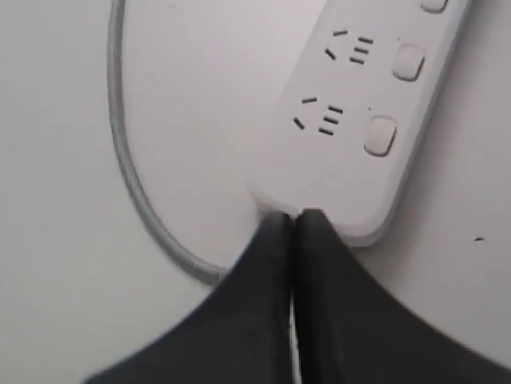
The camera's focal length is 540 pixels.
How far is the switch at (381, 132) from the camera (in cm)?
26.3
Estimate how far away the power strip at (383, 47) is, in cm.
27.8
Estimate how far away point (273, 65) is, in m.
0.318
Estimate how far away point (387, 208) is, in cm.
23.9
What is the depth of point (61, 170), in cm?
32.0
